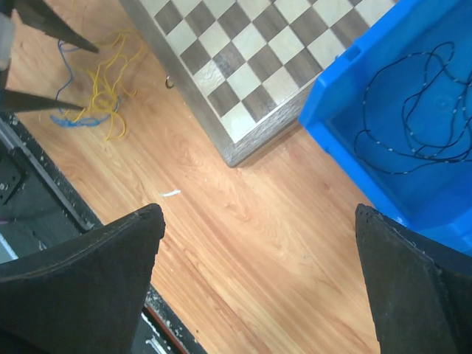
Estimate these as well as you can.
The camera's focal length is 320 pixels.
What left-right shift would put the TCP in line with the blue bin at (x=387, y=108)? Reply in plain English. 5.0 in to the right to line up with the blue bin at (x=387, y=108).
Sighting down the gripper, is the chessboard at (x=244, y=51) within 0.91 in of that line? no
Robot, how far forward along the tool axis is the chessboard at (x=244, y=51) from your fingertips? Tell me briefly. 9.6 in or so.
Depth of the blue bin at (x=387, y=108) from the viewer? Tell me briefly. The blue bin at (x=387, y=108) sits about 12.7 in away.
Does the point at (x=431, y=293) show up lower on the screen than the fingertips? Yes.
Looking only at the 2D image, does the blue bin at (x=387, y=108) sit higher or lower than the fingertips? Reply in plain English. The blue bin at (x=387, y=108) is higher in the 2D image.
